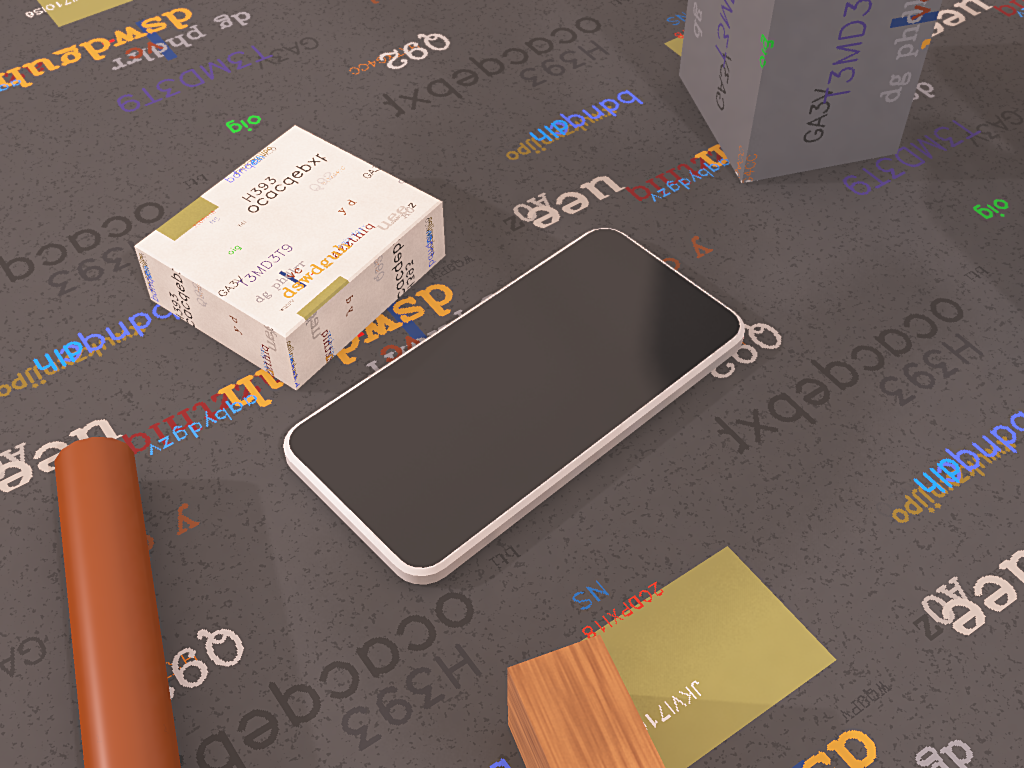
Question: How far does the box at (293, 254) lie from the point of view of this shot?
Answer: around 45.2 centimetres

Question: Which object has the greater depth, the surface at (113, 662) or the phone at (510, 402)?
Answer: the phone at (510, 402)

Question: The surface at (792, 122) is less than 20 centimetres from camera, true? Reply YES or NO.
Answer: NO

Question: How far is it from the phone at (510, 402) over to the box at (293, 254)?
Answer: around 9.3 centimetres

